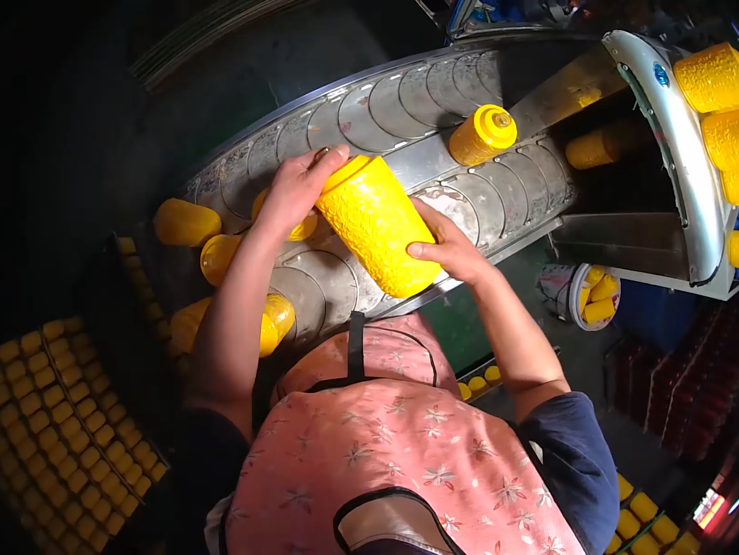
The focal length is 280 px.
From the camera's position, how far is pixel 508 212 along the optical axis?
58.9cm

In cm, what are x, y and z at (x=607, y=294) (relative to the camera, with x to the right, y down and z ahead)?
(110.2, 7.7, 96.8)

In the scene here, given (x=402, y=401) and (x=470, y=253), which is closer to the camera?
(x=402, y=401)

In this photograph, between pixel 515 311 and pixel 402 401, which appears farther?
pixel 515 311

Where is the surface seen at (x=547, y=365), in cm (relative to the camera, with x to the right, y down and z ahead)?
(23.2, 11.5, 30.4)

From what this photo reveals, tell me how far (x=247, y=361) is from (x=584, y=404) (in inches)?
14.60

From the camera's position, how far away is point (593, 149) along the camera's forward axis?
474mm

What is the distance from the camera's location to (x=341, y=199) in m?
0.269

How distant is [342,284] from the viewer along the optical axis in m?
0.593

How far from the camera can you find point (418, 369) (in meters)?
0.405

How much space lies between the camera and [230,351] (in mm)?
265

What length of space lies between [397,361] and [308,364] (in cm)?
14.2

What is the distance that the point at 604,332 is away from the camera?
53.86 inches

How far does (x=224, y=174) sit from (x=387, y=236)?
1.561 feet

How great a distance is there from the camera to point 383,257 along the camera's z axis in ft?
0.987

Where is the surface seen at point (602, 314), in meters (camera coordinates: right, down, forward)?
(1.125, 0.178, 1.020)

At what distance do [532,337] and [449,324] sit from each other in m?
0.994

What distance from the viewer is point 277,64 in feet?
3.732

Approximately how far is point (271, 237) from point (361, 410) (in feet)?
0.610

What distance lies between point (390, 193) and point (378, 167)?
0.100ft
